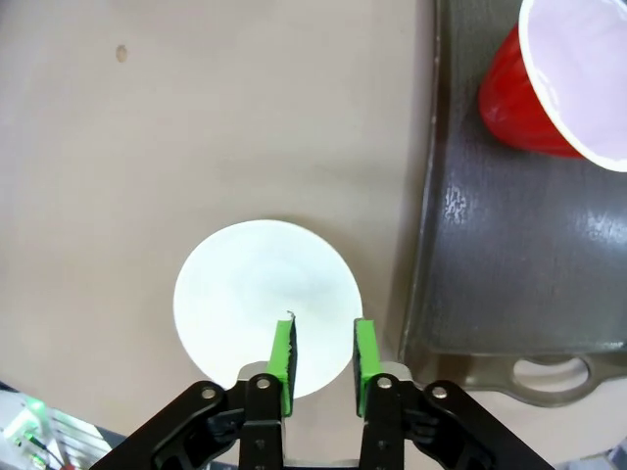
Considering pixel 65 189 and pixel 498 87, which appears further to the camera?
pixel 65 189

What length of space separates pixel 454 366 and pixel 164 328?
22.3cm

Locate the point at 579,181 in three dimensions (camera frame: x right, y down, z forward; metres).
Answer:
(0.198, -0.047, 0.216)

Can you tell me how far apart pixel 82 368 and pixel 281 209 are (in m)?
0.247

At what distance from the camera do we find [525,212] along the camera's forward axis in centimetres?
22.4

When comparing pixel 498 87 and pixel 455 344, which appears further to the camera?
pixel 455 344

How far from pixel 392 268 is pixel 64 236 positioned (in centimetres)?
26.8

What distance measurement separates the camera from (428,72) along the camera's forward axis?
0.707ft

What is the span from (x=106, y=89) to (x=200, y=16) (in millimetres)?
93

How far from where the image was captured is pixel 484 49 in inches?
8.12

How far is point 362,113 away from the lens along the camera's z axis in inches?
8.80

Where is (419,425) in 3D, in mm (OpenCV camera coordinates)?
(30, 54, 93)

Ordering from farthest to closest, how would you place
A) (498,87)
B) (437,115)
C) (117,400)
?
1. (117,400)
2. (437,115)
3. (498,87)

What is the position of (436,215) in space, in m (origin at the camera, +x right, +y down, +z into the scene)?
(0.078, -0.018, 0.228)

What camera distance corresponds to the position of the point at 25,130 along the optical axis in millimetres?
236

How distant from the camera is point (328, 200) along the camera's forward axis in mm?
234

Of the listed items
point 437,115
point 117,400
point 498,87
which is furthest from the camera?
point 117,400

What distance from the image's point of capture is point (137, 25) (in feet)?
0.716

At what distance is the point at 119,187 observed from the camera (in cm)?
24.0

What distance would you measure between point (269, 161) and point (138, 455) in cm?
19.6

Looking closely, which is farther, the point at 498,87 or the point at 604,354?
the point at 604,354

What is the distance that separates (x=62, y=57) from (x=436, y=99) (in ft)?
1.011

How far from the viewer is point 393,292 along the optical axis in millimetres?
243
